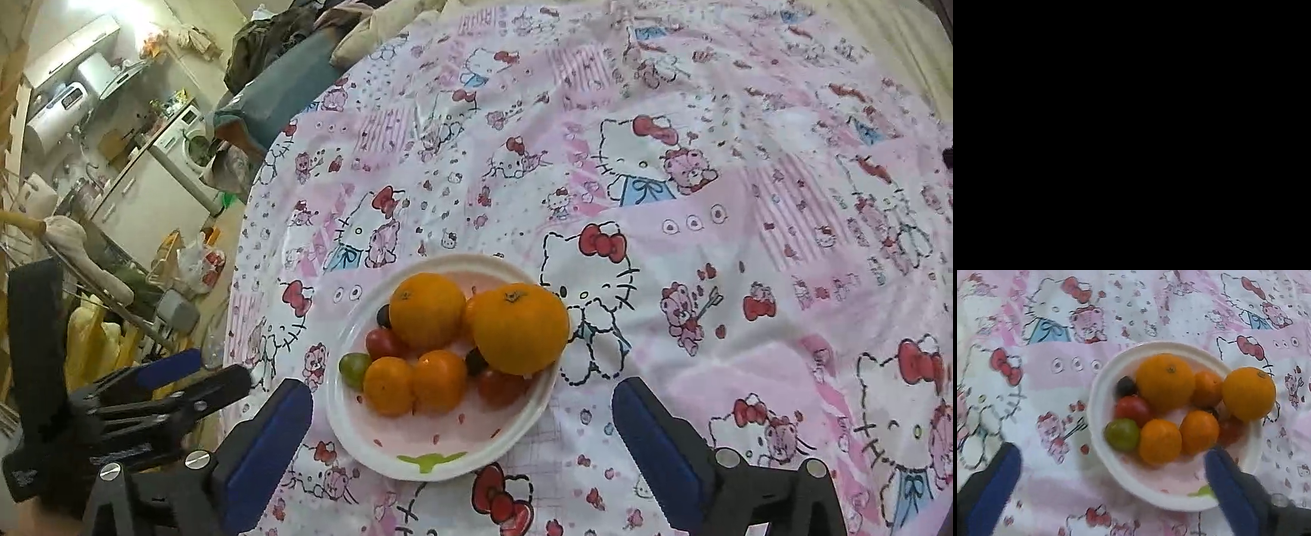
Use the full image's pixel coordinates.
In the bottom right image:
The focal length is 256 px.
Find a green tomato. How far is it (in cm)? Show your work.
Pixel: (1121, 434)
Edges: (1103, 436), (1139, 436)
Size in the image = 1139 - 1103 = 36 px
Real size: about 3.3 cm
Depth = focal length * real size / size in the image = 256 * 3.3 / 36 = 23.5 cm
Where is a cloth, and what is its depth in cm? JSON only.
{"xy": [1069, 286], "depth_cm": 35.0}
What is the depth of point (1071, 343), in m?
0.298
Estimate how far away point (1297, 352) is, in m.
0.331
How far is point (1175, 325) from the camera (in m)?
0.346
